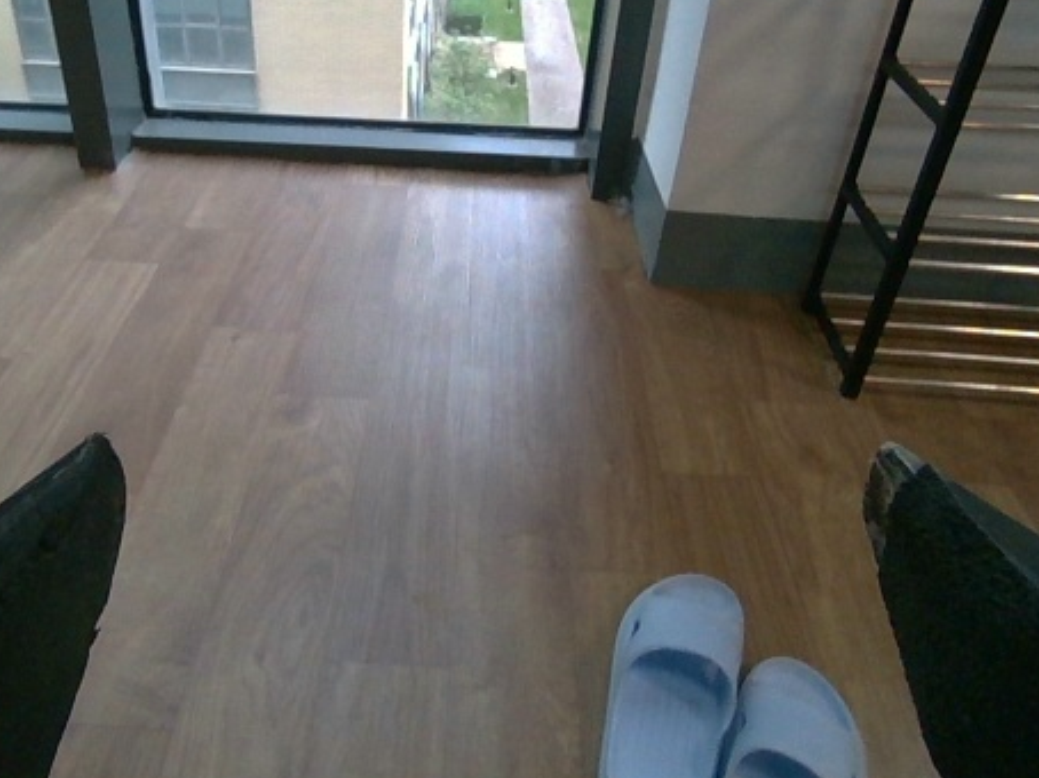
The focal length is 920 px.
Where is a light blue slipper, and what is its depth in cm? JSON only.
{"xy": [676, 653], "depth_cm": 60.8}
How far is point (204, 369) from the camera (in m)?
0.915
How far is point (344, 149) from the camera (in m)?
1.368
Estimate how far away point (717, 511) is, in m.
0.764
